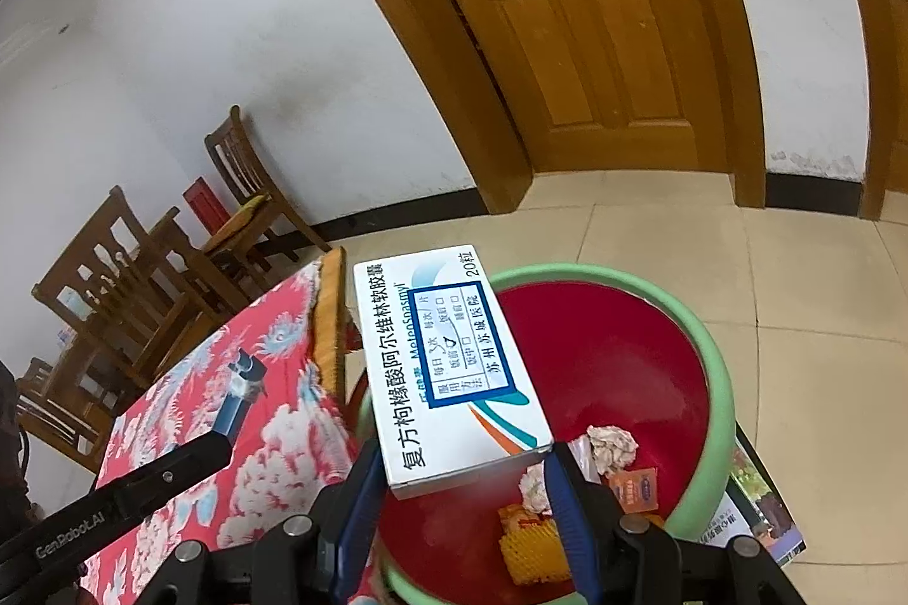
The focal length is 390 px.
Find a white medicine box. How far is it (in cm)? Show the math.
Pixel: (455, 401)
Endpoints: (369, 383), (518, 351)
Span in the image = √((518 - 369)² + (383 - 351)²) = 152 px
Actual span ≈ 4.8 cm
Distance from the camera = focal length · actual span / span in the image = 390 · 4.8 / 152 = 12.3 cm
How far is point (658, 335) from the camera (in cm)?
23.7
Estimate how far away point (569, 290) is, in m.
0.280
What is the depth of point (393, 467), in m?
0.102
